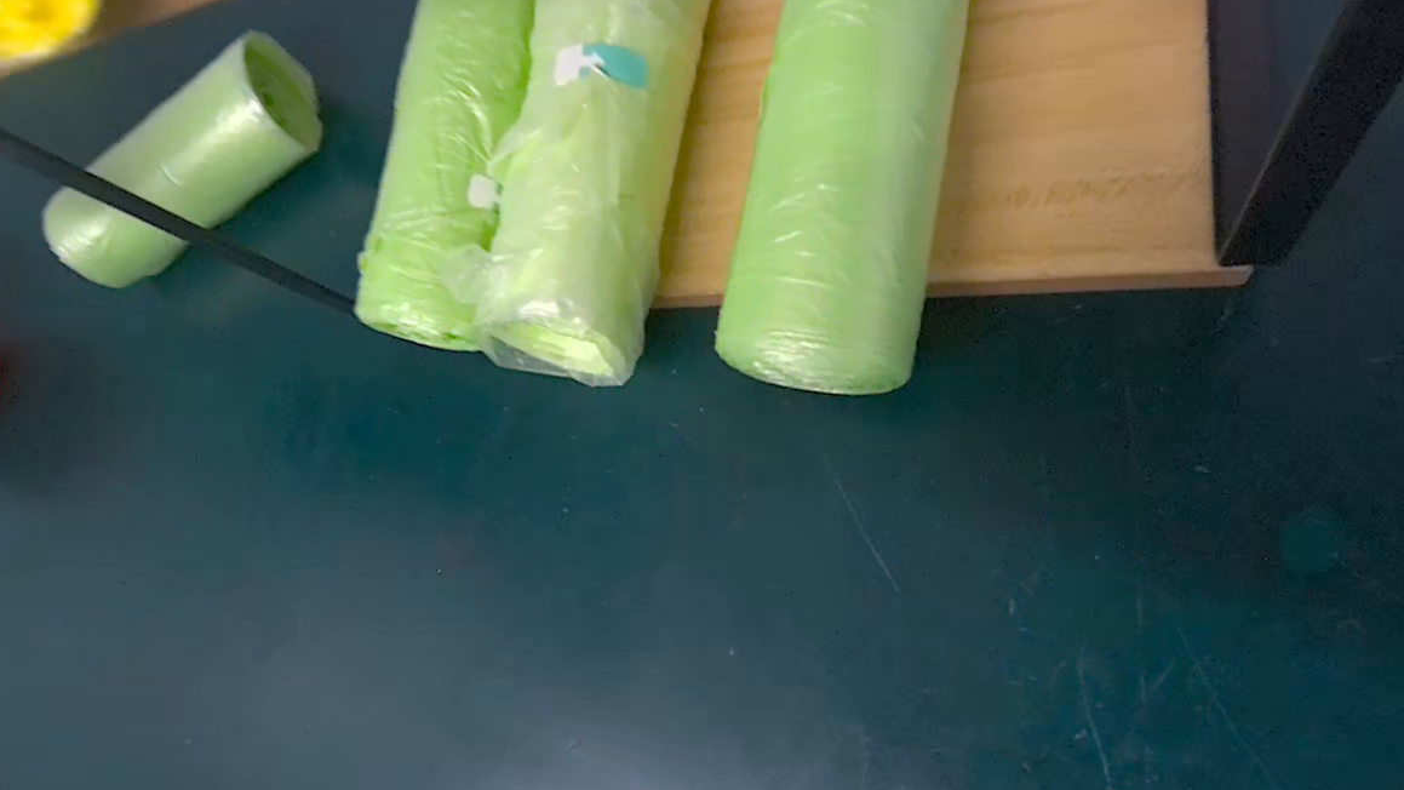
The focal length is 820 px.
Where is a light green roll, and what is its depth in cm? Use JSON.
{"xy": [586, 153], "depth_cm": 23.4}
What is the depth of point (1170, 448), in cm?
20.6
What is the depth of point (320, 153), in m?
0.385
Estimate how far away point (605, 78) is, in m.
0.237
